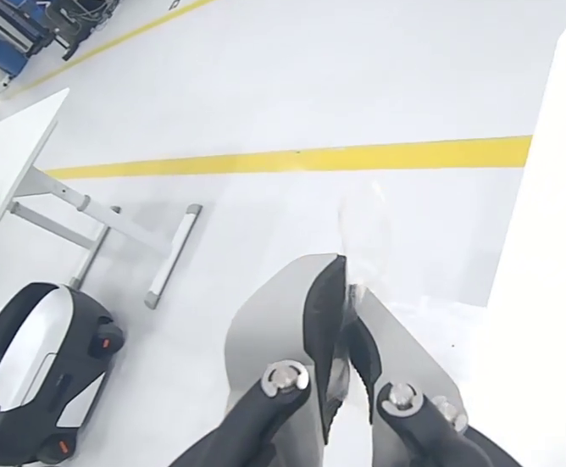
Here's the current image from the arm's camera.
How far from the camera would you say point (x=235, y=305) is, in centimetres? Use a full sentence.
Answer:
Along the camera's viewing axis, point (x=235, y=305) is 143.4 centimetres out.
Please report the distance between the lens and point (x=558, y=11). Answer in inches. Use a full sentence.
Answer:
Relative to the camera, point (x=558, y=11) sits at a depth of 47.3 inches.
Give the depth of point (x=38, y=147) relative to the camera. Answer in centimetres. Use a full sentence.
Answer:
Point (x=38, y=147) is at a depth of 137.3 centimetres.
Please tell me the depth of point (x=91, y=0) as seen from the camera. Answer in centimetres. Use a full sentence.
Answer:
The depth of point (x=91, y=0) is 500.0 centimetres.
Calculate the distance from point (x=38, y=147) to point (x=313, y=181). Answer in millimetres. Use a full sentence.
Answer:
The 3D distance between point (x=38, y=147) and point (x=313, y=181) comes to 863 millimetres.
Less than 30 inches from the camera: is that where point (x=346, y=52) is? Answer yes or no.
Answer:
no
